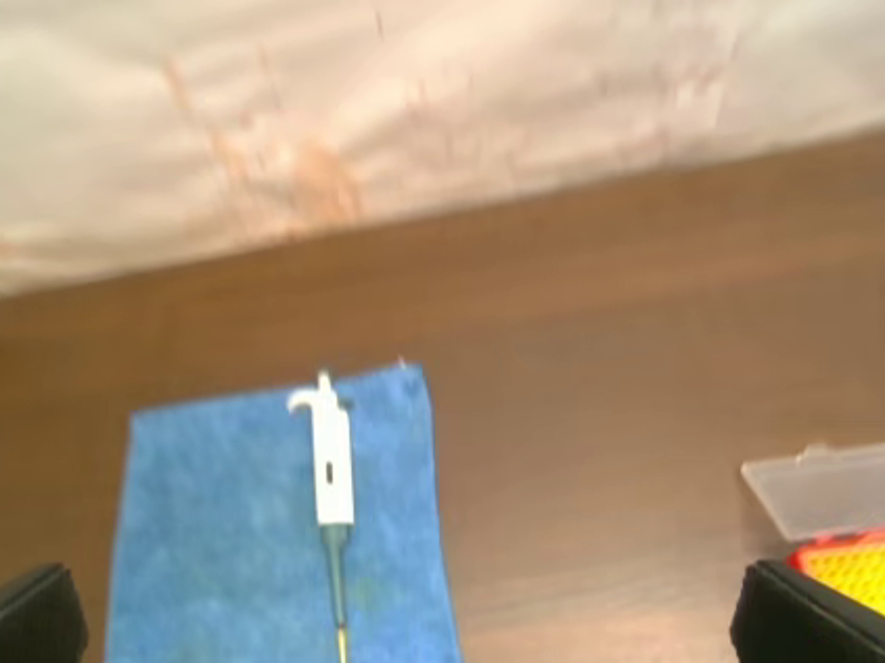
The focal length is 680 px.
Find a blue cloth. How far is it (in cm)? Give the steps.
Position in the image: (222, 630)
Edge pixels: (116, 546), (440, 546)
Size in pixels = 440 − 116 = 324 px
True size ≈ 28.8 cm
Depth = focal length × true size ÷ size in pixels = 680 × 28.8 ÷ 324 = 60.4 cm
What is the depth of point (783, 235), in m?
0.64
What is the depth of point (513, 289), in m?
0.67
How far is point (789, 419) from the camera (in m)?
0.56
